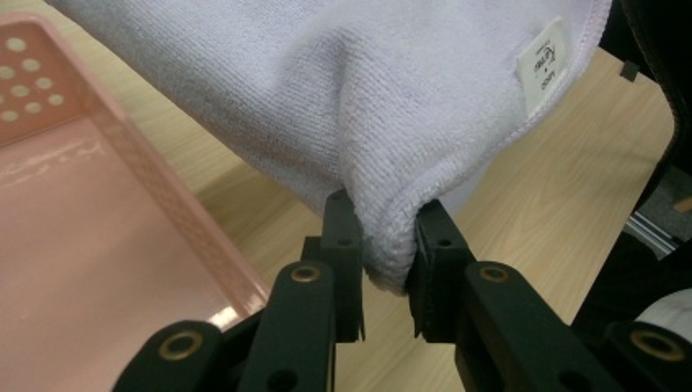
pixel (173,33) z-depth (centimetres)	10
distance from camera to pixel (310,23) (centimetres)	12
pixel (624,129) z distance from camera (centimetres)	43
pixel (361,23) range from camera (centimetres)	10
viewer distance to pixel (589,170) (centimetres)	38
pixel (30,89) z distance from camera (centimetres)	25
